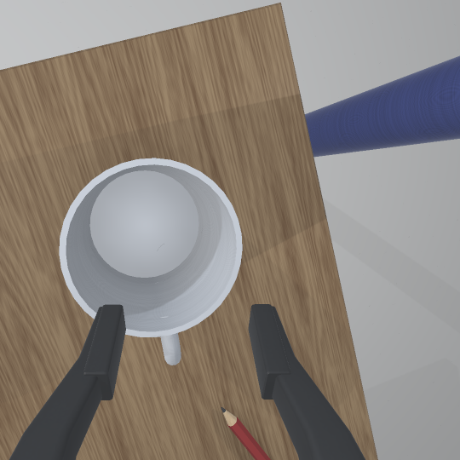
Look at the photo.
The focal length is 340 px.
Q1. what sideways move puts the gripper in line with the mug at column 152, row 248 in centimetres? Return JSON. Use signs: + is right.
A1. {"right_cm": -2.7}

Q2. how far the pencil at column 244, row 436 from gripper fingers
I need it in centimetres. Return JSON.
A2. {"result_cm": 20.6}

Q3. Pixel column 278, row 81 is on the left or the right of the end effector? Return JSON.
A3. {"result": "right"}

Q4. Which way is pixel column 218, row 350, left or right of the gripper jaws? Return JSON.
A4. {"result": "right"}

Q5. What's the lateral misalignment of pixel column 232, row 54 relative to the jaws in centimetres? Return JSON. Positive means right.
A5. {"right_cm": 3.5}

